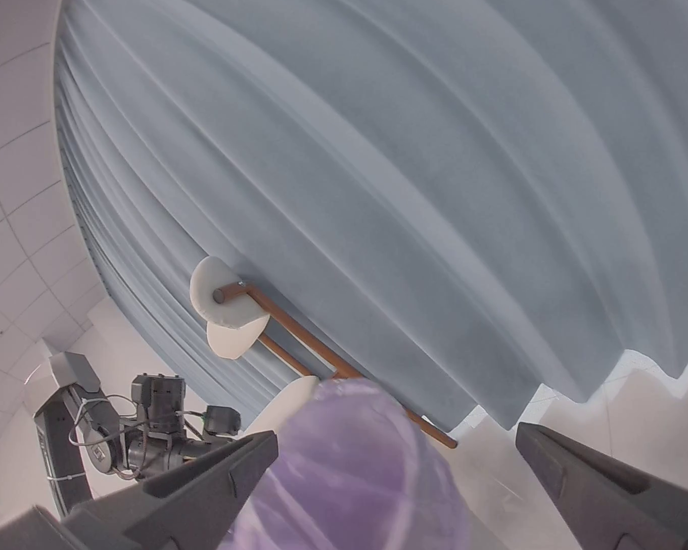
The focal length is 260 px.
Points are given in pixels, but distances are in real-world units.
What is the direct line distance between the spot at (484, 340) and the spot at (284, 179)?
48.9 centimeters

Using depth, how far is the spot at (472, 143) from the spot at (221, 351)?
88.0 centimeters

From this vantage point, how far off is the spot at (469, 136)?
31.9 centimeters

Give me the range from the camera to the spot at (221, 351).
82.3 centimeters

